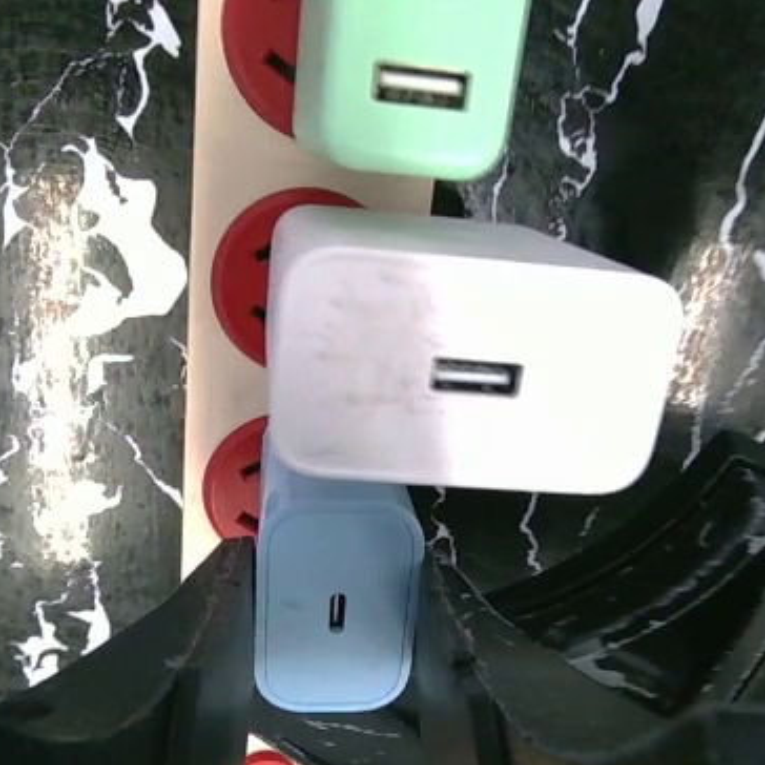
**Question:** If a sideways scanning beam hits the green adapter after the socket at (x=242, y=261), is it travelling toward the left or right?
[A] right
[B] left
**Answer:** A

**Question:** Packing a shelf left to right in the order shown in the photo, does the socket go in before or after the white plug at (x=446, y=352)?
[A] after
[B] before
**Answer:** B

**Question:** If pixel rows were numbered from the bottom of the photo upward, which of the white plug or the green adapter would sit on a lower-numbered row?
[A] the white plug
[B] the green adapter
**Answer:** A

